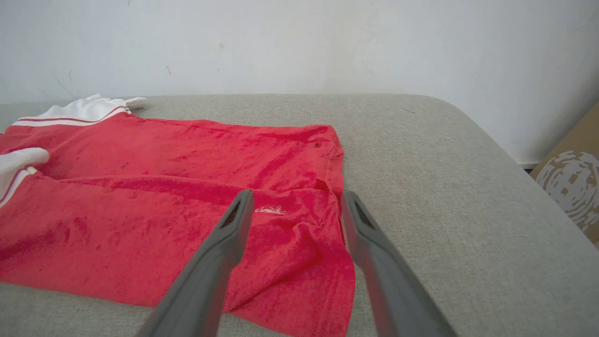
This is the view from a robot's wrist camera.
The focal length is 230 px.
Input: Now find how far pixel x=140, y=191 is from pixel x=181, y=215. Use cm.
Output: They're about 4.9 centimetres apart.
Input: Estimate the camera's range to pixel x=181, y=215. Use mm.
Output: 183 millimetres, roughly.
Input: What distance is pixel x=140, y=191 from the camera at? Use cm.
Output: That's 19.7 centimetres.
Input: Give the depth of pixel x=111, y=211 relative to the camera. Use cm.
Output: Roughly 18.5 centimetres from the viewpoint.
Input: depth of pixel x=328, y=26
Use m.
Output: The camera is 0.431 metres from pixel x=328, y=26.
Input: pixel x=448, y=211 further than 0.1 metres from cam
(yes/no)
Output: yes
